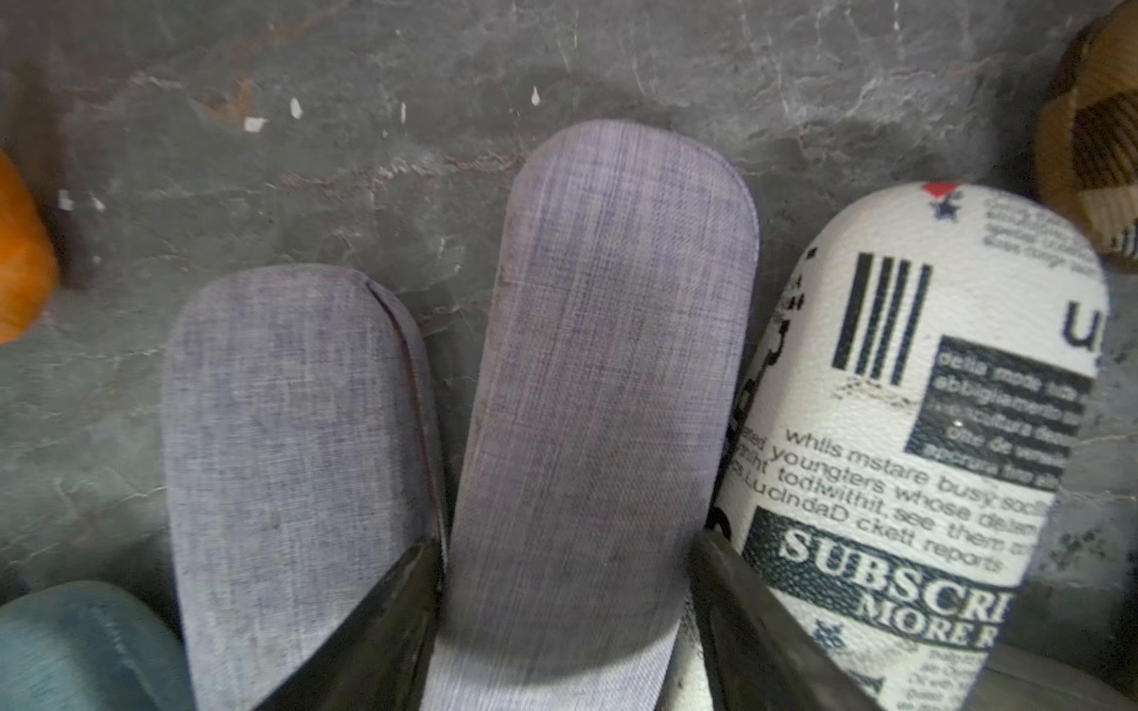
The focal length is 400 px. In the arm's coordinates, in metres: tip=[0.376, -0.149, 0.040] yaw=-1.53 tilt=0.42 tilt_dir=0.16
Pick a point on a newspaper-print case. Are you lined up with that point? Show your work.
Newspaper-print case: pixel (911, 431)
Where the gripper would land: (568, 564)
Error right in the picture: about 0.068 m
Error up in the picture: about 0.033 m
Picture right, in the arm's axes = (cos(yaw), sin(yaw)) = (cos(-1.53), sin(-1.53)) = (0.041, -0.999)
Picture up, in the arm's axes = (-sin(yaw), cos(yaw)) = (0.999, 0.041)
Move = error right * picture right + error up * picture up = 0.068 * (0.041, -0.999) + 0.033 * (0.999, 0.041) = (0.036, -0.067) m
Target = tip + move = (0.376, -0.149) + (0.036, -0.067) = (0.412, -0.216) m
Distance to move = sqrt(0.036^2 + (-0.067)^2) = 0.076 m
Lined up (within 0.02 m)? 0.076 >= 0.02, so no
